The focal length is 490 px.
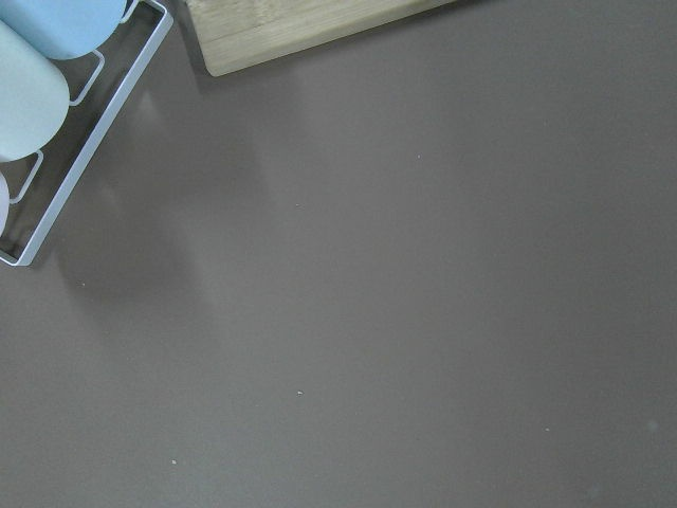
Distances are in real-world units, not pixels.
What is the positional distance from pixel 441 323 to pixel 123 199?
0.860 ft

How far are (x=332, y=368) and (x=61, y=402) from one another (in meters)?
0.211

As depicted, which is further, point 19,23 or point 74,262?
point 74,262

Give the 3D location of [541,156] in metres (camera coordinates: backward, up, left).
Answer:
(-0.373, 0.076, -0.153)

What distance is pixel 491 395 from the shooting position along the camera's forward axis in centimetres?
37.1

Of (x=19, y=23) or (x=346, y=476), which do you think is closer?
(x=19, y=23)

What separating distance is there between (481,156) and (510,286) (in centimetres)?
10.1

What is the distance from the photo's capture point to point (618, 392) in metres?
0.369

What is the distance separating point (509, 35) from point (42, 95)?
0.325m

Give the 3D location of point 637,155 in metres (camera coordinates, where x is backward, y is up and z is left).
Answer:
(-0.371, 0.077, -0.226)

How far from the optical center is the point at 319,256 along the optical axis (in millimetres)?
376

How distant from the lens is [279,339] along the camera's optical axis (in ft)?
1.231

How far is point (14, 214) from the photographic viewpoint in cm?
38.0

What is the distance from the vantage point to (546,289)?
0.371 metres

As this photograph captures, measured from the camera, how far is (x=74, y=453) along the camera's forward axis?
14.86 inches

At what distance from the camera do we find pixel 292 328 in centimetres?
37.5

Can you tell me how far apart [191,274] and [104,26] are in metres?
0.175

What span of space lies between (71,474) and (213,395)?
126 mm

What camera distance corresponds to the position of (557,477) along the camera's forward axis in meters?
0.368

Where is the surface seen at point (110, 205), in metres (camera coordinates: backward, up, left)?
(-0.381, 0.040, 0.177)

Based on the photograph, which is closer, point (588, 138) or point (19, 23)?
point (19, 23)
